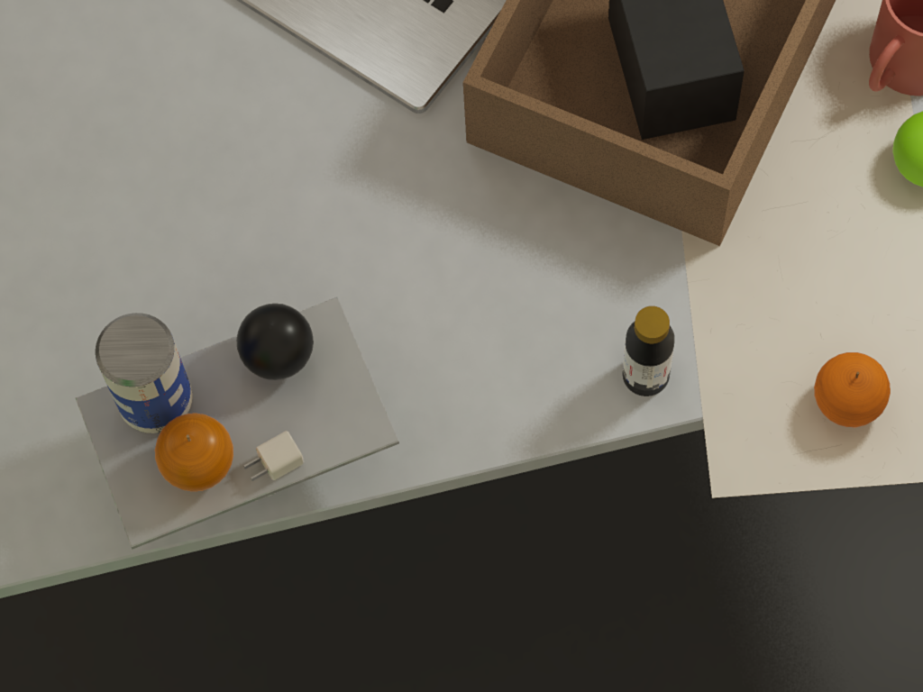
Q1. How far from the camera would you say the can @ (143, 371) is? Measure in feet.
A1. 6.5 ft

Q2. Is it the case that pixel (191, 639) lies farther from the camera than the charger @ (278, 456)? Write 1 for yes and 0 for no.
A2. 1

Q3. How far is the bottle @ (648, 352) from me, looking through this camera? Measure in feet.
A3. 6.8 ft

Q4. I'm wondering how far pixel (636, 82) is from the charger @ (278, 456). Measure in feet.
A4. 1.6 ft

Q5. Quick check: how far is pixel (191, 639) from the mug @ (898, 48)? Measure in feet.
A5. 3.8 ft

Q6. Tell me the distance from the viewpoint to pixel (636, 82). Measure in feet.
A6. 7.3 ft

